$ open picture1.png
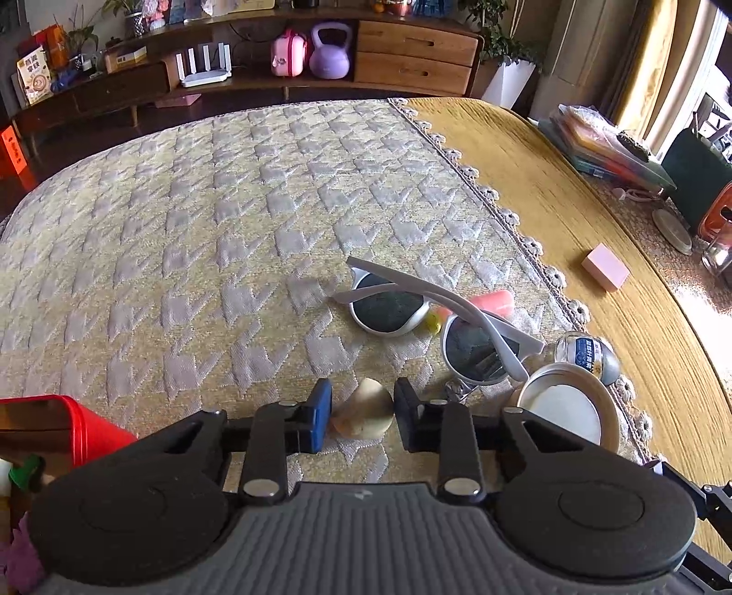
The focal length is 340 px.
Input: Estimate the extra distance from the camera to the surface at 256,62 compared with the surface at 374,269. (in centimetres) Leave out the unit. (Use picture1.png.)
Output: 111.4
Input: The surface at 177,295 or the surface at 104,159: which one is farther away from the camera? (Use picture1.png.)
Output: surface at 104,159
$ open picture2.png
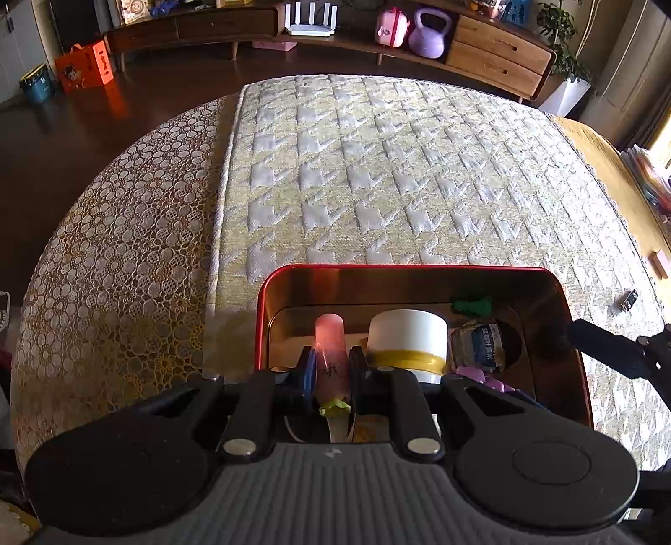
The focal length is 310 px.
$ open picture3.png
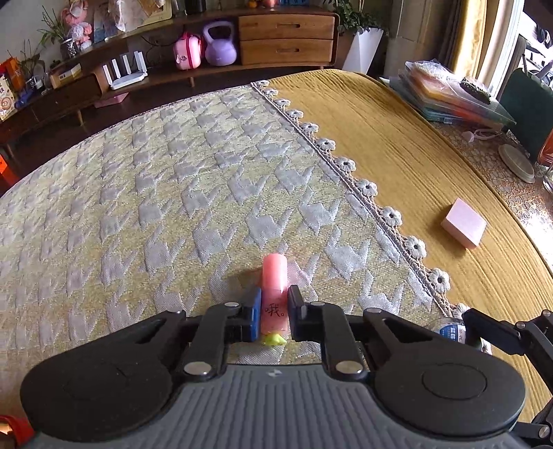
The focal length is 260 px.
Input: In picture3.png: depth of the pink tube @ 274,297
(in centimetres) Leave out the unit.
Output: 13.9
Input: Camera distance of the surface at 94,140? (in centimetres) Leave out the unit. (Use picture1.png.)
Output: 119.3
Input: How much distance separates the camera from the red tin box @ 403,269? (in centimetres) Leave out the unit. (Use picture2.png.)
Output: 15.6
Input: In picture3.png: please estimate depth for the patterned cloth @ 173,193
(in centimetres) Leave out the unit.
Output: 22.3
